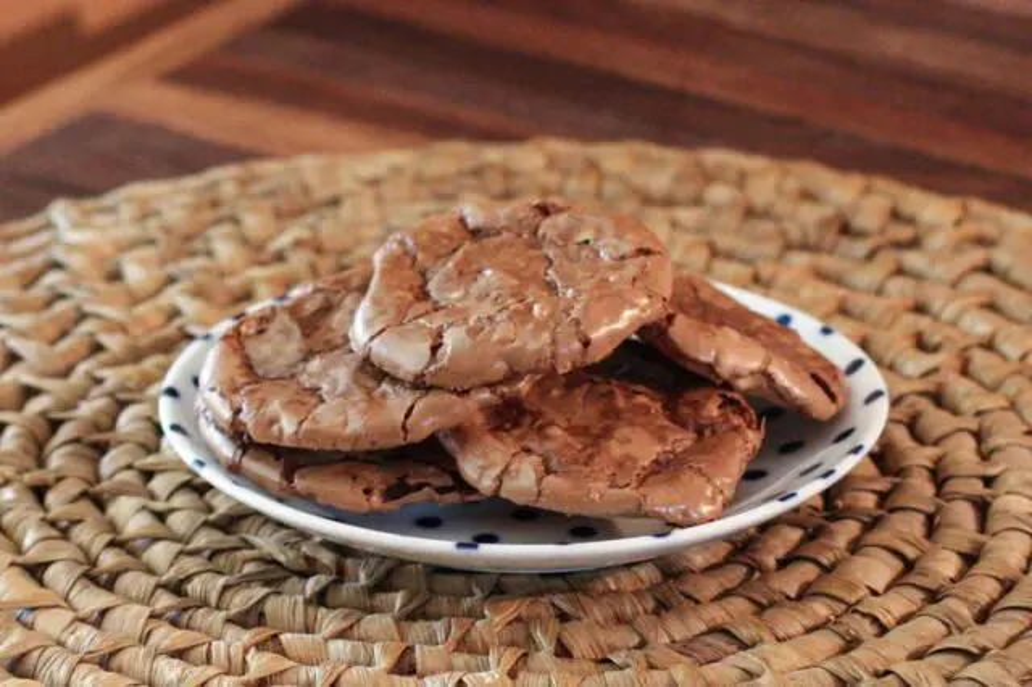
<question>What is the distance between the camera and the stack of cookies? Roughly is fine.</question>
<answer>The stack of cookies sits about 56 centimetres away.</answer>
<question>Find the real distance, not the image one, between the white ceramic plate at [545, 531] and the stack of cookies at [508, 374]. Roughly is fine.</question>
<answer>Roughly 5 centimetres.</answer>
<question>In person, which is bigger, the chocolate cookie at [321, 378] or the white ceramic plate?</question>
<answer>The white ceramic plate, by longest dimension.</answer>
<question>Along its longest axis, how long is the stack of cookies? Roughly is fine.</question>
<answer>About 15 centimetres, I think.</answer>
